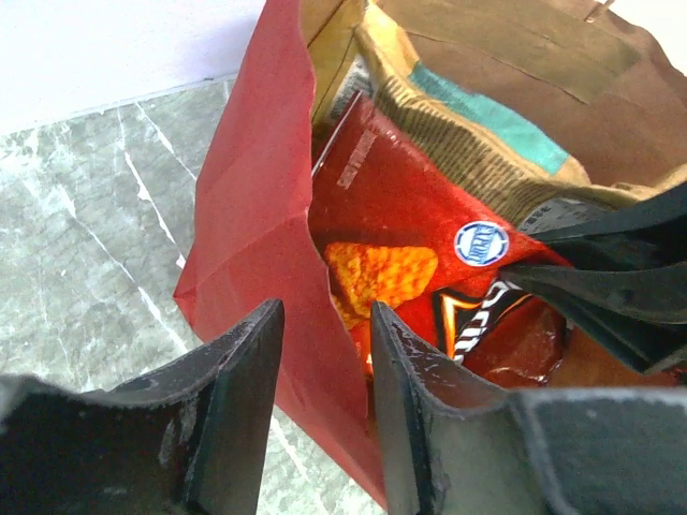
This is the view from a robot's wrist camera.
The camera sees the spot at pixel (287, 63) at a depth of 6.3 in.
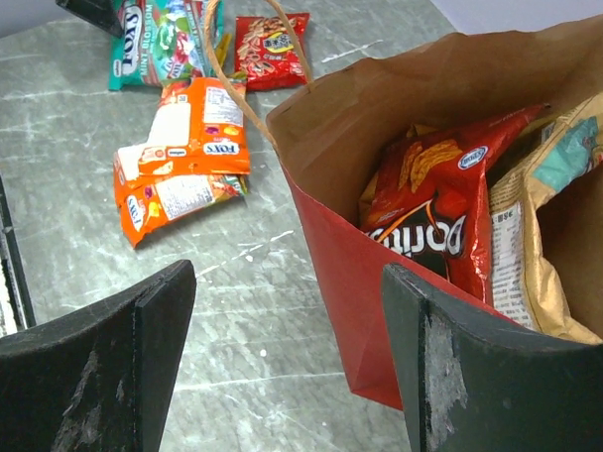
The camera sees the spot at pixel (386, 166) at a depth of 17.1 in.
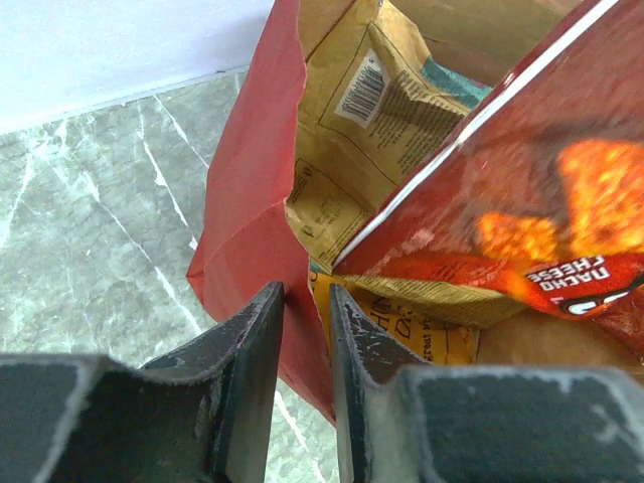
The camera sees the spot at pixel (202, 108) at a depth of 16.3 in.
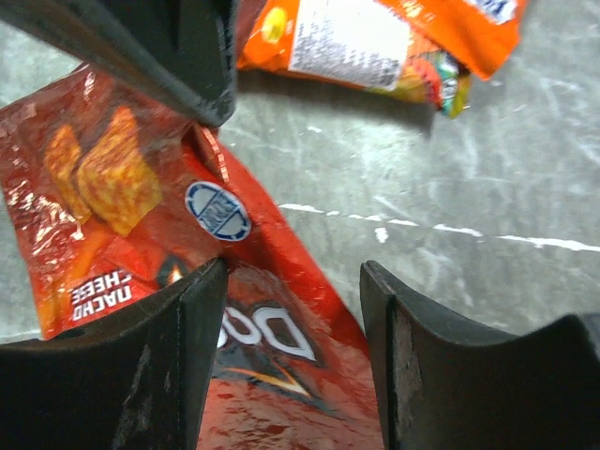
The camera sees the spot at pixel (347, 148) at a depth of 8.7 in.
